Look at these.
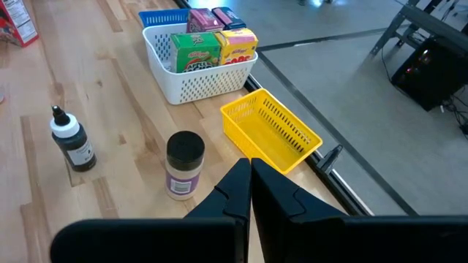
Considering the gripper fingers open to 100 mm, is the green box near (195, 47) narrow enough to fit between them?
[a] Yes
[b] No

a

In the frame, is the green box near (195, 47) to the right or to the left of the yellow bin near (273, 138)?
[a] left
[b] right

a

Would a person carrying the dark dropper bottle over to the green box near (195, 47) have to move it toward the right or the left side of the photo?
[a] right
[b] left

a

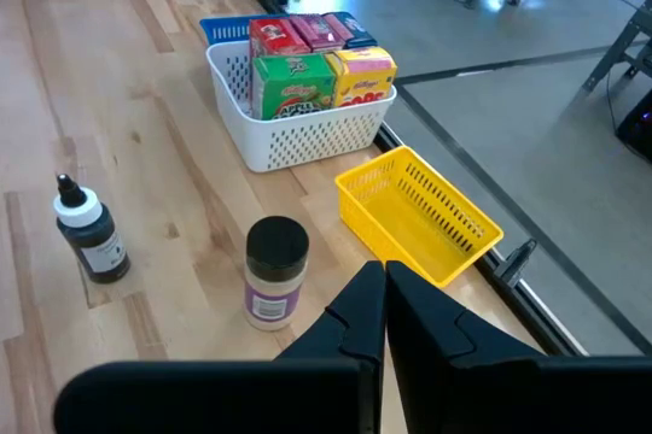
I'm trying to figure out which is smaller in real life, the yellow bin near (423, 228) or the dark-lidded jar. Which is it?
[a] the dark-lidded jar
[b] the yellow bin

a

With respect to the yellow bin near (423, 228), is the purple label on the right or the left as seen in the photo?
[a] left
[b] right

a

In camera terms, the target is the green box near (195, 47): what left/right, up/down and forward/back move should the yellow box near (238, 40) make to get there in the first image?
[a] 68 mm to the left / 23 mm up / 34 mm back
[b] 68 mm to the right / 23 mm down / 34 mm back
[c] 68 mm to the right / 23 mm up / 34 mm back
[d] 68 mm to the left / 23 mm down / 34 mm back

d

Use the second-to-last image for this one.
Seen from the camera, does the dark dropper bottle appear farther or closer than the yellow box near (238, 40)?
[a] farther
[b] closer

b

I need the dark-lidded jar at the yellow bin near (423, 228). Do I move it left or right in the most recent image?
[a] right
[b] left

a

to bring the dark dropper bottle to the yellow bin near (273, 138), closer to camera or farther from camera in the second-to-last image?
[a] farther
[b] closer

a

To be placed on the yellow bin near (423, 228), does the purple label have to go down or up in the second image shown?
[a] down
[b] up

b

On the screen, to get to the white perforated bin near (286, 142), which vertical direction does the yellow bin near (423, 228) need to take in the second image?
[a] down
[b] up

b

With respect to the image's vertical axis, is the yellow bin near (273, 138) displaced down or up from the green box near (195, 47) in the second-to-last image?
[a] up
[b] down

b

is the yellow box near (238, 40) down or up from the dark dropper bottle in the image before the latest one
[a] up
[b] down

a

